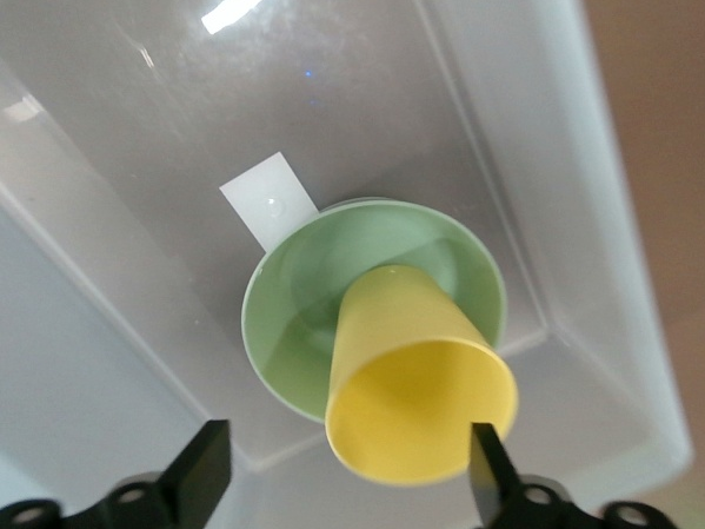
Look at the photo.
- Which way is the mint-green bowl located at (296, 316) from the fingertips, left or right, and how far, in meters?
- It comes to 0.036 meters left.
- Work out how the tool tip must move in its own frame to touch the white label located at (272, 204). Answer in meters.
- You'd move 0.044 meters left, 0.085 meters up and 0.072 meters forward.
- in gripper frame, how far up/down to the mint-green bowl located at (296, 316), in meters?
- It's 0.025 meters up in the gripper's frame.
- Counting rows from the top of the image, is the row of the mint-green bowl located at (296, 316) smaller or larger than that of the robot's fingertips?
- The row number is smaller for the mint-green bowl located at (296, 316).
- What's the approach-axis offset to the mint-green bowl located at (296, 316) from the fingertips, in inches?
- 3.5 inches or so.
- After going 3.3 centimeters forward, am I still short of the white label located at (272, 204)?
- yes
